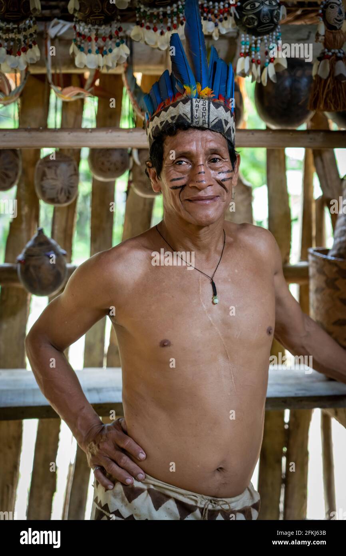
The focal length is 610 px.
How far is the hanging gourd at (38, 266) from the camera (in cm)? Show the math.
Edges: (40, 228), (40, 296)
True span ≈ 30.1 cm
Span in the image = 296 − 228 = 68 px
Depth = focal length × true span / span in the image = 610 × 30.1 / 68 = 270.0 cm
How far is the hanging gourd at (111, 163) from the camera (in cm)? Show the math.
Edges: (88, 163), (129, 163)
True span ≈ 18.1 cm
Span in the image = 129 − 88 = 41 px
Depth = focal length × true span / span in the image = 610 × 18.1 / 41 = 269.3 cm
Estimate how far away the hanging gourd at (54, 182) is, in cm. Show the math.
Edges: (57, 151), (57, 206)
True span ≈ 24.3 cm
Span in the image = 206 − 151 = 55 px
Depth = focal length × true span / span in the image = 610 × 24.3 / 55 = 269.5 cm
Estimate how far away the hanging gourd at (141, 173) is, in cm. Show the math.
Edges: (135, 149), (146, 198)
True span ≈ 22.5 cm
Span in the image = √((146 − 135)² + (198 − 149)²) = 50 px
Depth = focal length × true span / span in the image = 610 × 22.5 / 50 = 274.5 cm
